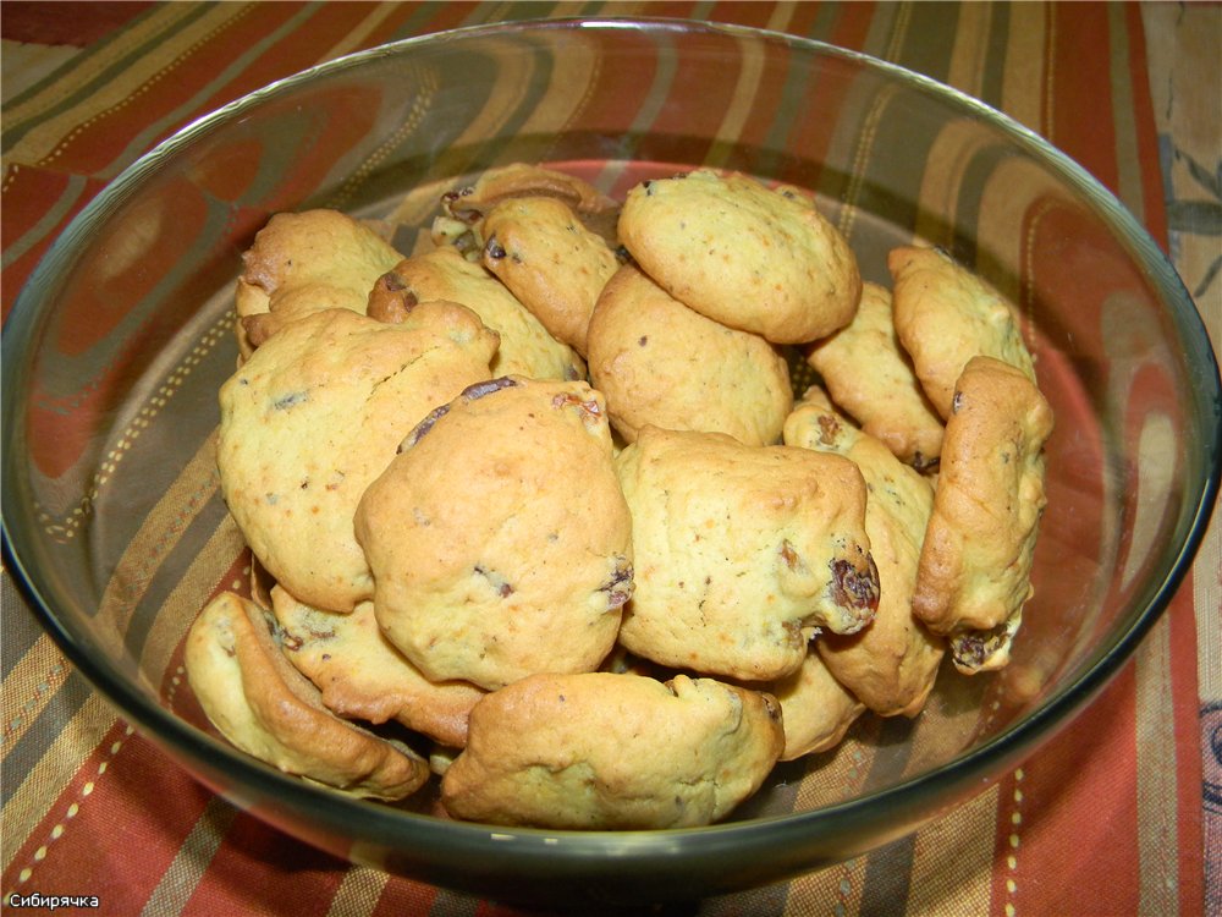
**Question:** Depth to the cookie located at (612,753), please.
**Answer:** approx. 30.9 cm

**Question:** Let me know whether the pile of cookies exceeds 10 cm in width. Reply YES or NO.
**Answer:** YES

**Question:** Before I go further, how long is the cookie located at (612,753)?
**Answer:** approx. 6.7 cm

**Question:** Judging from the image, how far is the pile of cookies located at (607,495) from the cookie located at (612,753)?
**Answer:** approx. 5.7 cm

**Question:** How much distance separates the camera from the pile of cookies?
**Answer:** approx. 33.8 cm

